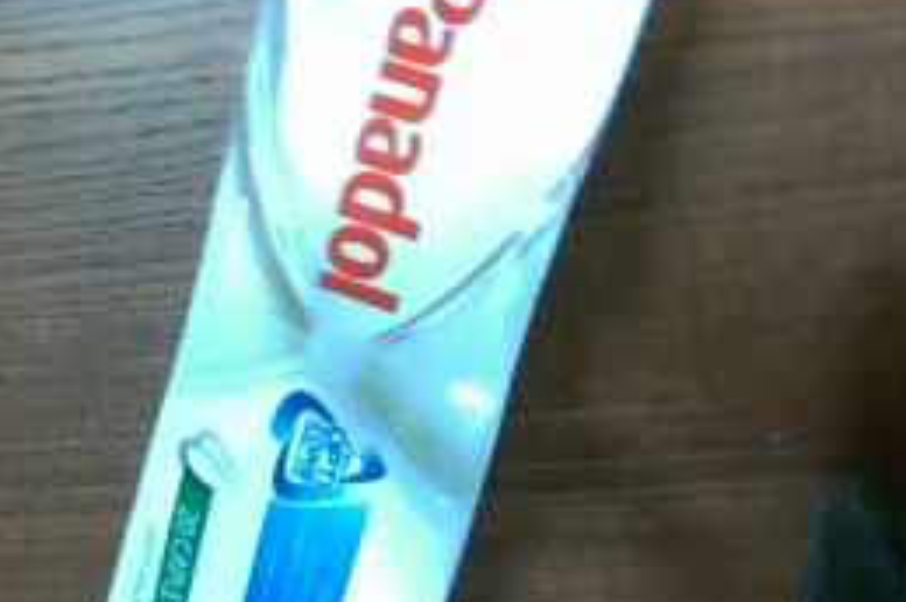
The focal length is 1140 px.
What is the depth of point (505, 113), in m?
0.148
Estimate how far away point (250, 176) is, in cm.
16.0
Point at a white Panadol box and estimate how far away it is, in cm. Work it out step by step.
Location: (449, 26)
Opposite edges: (209, 247), (518, 350)
Size in the image = sqrt((518 - 209)**2 + (350 - 247)**2) = 326 px
True size ~ 4.6 cm
Distance = focal length * true size / size in the image = 1140 * 4.6 / 326 = 16.1 cm
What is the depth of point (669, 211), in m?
0.171
